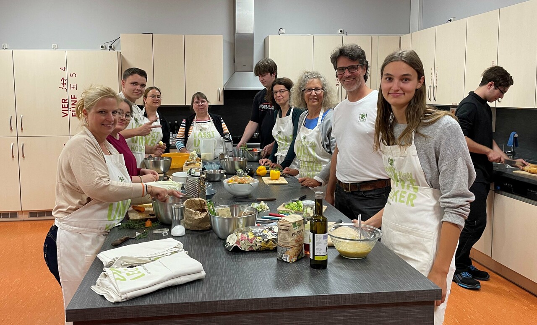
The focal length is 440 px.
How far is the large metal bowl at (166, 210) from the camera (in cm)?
199.1
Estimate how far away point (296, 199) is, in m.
2.402
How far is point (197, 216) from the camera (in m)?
1.913
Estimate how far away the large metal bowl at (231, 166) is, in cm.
338.5
